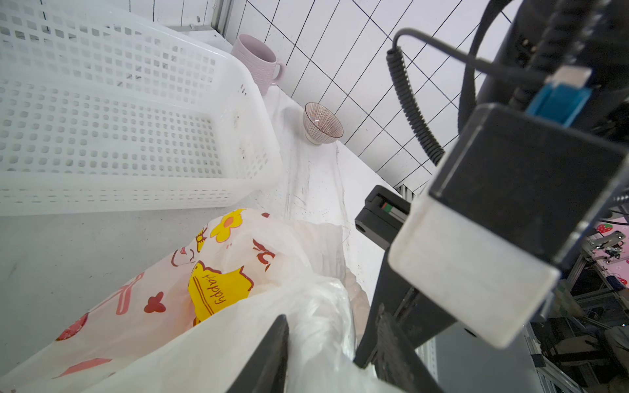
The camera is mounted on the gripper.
[request] As seen in the photo, which lies farther from the camera: point column 368, row 327 or point column 335, row 106?
[reply] point column 335, row 106
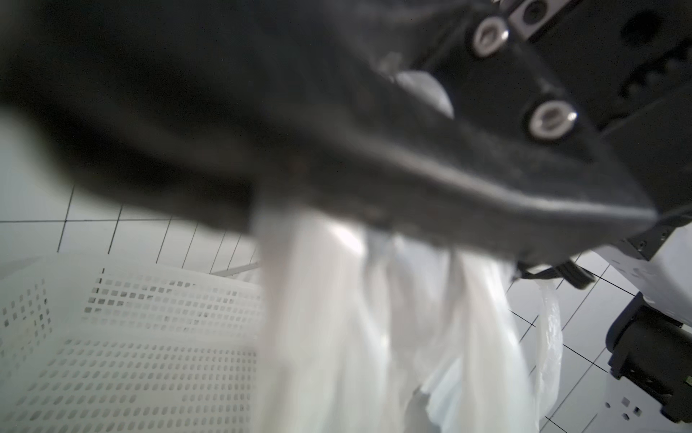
[request] As seen in the photo, which lies farther from the camera: point column 580, row 315 or point column 177, row 335?
[reply] point column 580, row 315
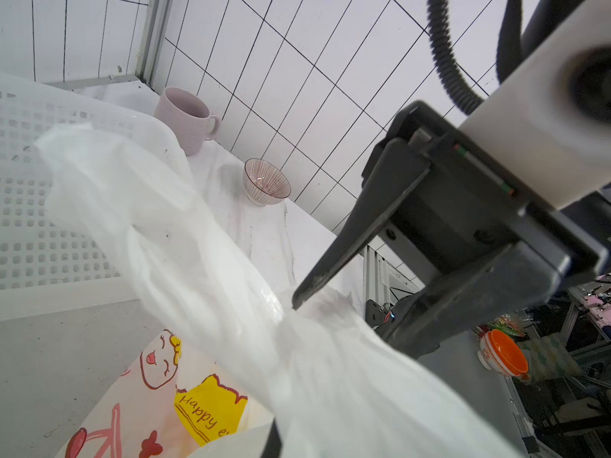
[request] As seen in the photo, which lies farther from the camera: point column 587, row 97 or point column 128, row 81?
[reply] point column 128, row 81
